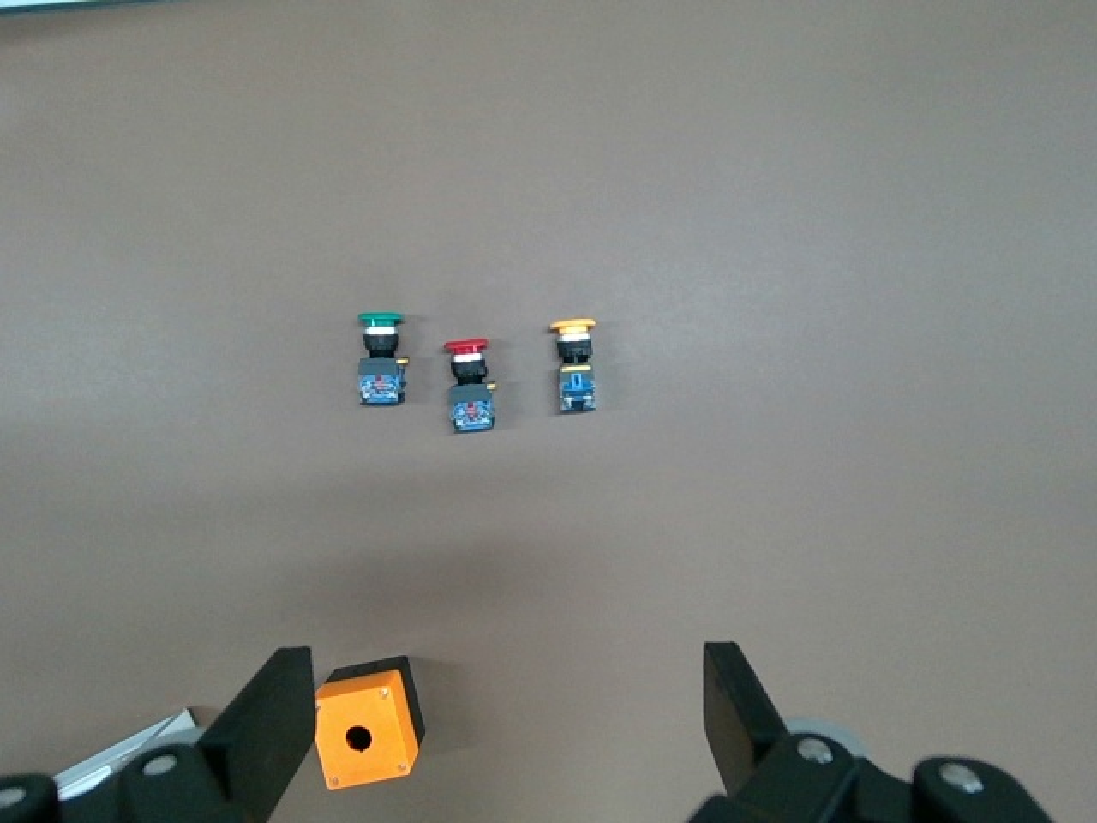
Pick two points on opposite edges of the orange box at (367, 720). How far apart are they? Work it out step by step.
Real size ≈ 9.7 cm
Opposite edges: (356, 665), (379, 779)
Size in pixels = √((379 - 356)² + (779 - 665)²) = 116 px
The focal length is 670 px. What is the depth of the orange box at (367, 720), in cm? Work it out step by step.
Distance from the camera = focal length × real size / size in pixels = 670 × 9.7 / 116 = 56.0 cm
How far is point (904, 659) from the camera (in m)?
0.60
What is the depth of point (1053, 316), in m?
0.58
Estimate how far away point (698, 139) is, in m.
0.58
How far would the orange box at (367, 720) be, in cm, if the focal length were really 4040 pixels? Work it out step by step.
Distance from the camera = focal length × real size / size in pixels = 4040 × 9.7 / 116 = 337.8 cm
